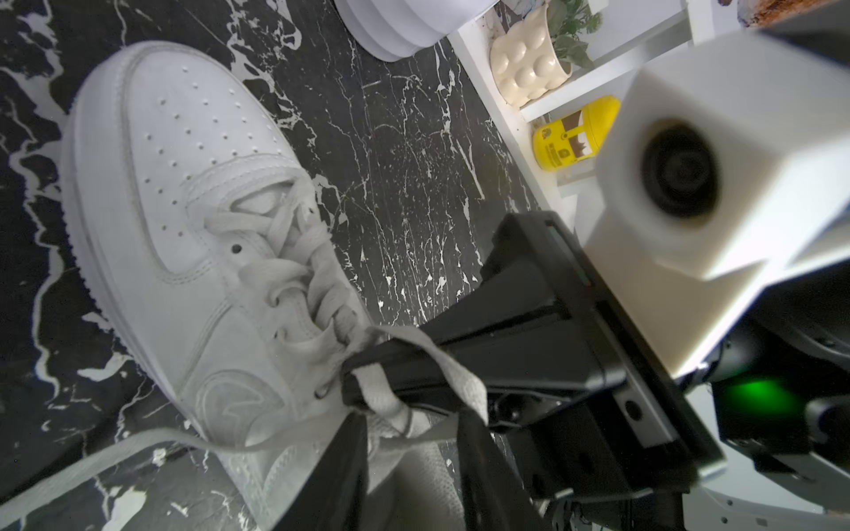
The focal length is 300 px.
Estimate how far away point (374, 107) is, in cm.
27.8
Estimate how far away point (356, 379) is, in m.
0.102
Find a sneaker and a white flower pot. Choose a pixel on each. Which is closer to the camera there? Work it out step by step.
Sneaker: pixel (222, 292), depth ≈ 12.0 cm
White flower pot: pixel (529, 72), depth ≈ 40.0 cm
Comparison: 12.0 < 40.0
Closer: sneaker
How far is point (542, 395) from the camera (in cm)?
9.8
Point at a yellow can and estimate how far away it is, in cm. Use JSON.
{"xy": [568, 140], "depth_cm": 45.0}
